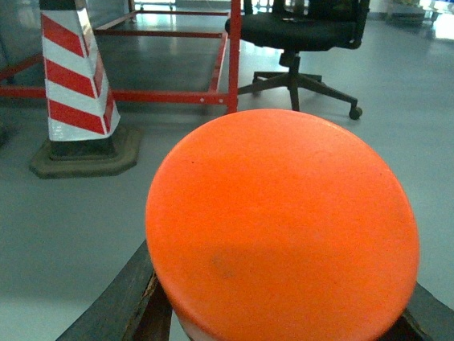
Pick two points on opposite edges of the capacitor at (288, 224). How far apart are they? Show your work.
True span ≈ 5.3 cm
Opposite edges: (145, 224), (416, 224)
Apparent span = 416 - 145 = 271 px
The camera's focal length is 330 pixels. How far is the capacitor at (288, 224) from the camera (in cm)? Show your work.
Depth = focal length × true span / apparent span = 330 × 5.3 / 271 = 6.5 cm
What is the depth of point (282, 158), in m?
0.06
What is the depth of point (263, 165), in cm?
6.3
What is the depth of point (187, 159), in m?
0.06
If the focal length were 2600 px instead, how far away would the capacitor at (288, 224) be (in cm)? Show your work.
Depth = focal length × true span / apparent span = 2600 × 5.3 / 271 = 50.8 cm
